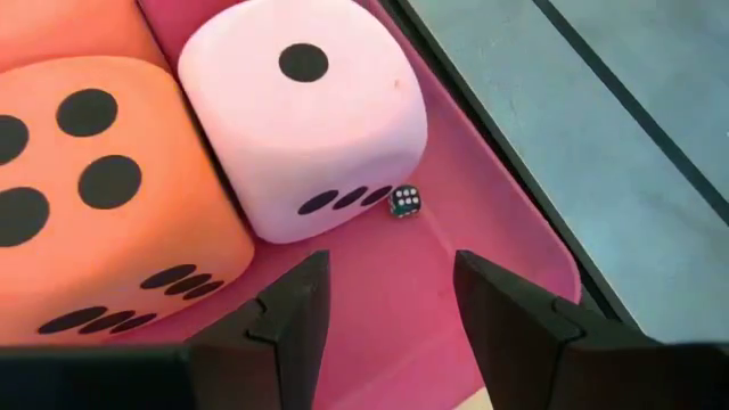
**Set the gripper width for the tiny dark die at x=404, y=202: how wide is it? Tell me briefly.**
roughly 1.6 centimetres

**Estimate depth: the pink die at x=302, y=114. Tell me briefly.**
The depth is 12.6 centimetres.

**Report the depth value at the tiny dark die at x=404, y=202. Tell me briefly.**
Depth: 19.7 centimetres.

**What's the camera's distance to the orange die at x=92, y=194? Tell me briefly.**
11.1 centimetres from the camera.

